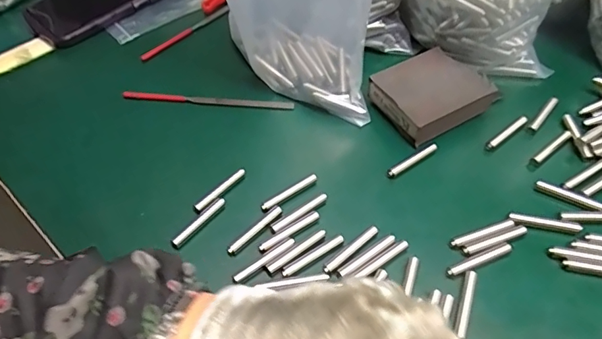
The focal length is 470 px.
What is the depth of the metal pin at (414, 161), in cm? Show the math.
Opposite edges: (387, 176), (437, 145)
Actual size ≈ 4.7 cm
Size in the image = √((437 − 387)² + (176 − 145)²) = 59 px
Distance = focal length × actual size ÷ size in the image = 470 × 4.7 ÷ 59 = 37.4 cm
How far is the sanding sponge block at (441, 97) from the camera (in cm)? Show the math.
Opposite edges: (386, 116), (476, 69)
Actual size ≈ 8.7 cm
Size in the image = √((476 − 386)² + (116 − 69)²) = 102 px
Distance = focal length × actual size ÷ size in the image = 470 × 8.7 ÷ 102 = 40.1 cm
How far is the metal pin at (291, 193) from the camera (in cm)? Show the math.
Opposite edges: (261, 209), (316, 176)
Actual size ≈ 4.8 cm
Size in the image = √((316 − 261)² + (209 − 176)²) = 64 px
Distance = focal length × actual size ÷ size in the image = 470 × 4.8 ÷ 64 = 35.2 cm
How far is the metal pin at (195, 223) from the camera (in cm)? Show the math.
Opposite edges: (173, 246), (224, 199)
Actual size ≈ 5.0 cm
Size in the image = √((224 − 173)² + (246 − 199)²) = 69 px
Distance = focal length × actual size ÷ size in the image = 470 × 5.0 ÷ 69 = 34.1 cm
